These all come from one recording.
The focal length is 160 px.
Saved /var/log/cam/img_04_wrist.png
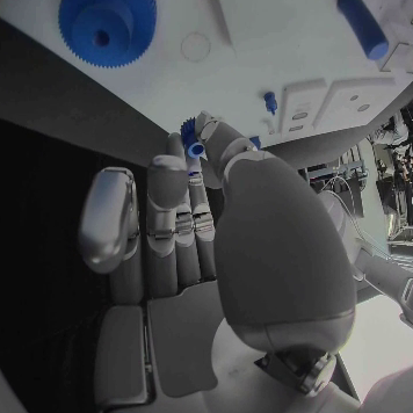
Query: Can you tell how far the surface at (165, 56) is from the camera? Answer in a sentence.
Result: Relative to the camera, the surface at (165, 56) sits at a depth of 3.8 inches.
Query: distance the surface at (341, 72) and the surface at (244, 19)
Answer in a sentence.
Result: The distance of the surface at (341, 72) from the surface at (244, 19) is about 5.2 inches.
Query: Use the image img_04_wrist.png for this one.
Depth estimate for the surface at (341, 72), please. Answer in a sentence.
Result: From the lens, the surface at (341, 72) is about 4.1 inches away.
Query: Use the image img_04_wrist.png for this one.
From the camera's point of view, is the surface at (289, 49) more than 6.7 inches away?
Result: no
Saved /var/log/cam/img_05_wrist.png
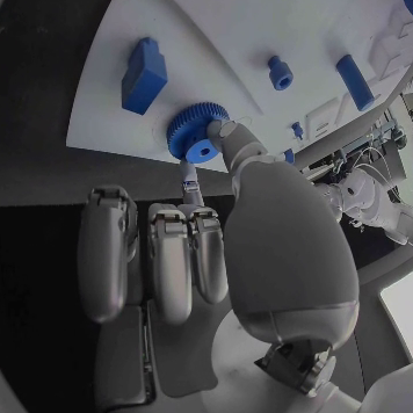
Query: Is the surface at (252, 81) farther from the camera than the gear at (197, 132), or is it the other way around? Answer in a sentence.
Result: Between the surface at (252, 81) and the gear at (197, 132), the greater distance from the camera belongs to the gear at (197, 132).
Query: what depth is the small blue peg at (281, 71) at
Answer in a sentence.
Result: The small blue peg at (281, 71) appears at a camera distance of 2.6 inches.
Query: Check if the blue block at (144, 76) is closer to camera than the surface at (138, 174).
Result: yes
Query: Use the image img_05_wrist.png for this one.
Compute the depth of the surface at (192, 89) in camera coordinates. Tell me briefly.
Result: The depth of the surface at (192, 89) is 3.8 inches.
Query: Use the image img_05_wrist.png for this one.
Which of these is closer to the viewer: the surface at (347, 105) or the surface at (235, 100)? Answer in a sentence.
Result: For the surface at (347, 105) versus the surface at (235, 100), closer to the camera is the surface at (235, 100).
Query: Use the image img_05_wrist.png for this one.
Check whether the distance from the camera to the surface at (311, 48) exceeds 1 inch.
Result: yes
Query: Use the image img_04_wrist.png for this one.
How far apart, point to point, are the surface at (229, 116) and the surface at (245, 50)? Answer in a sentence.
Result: The distance separating the surface at (229, 116) and the surface at (245, 50) is roughly 3.8 inches.
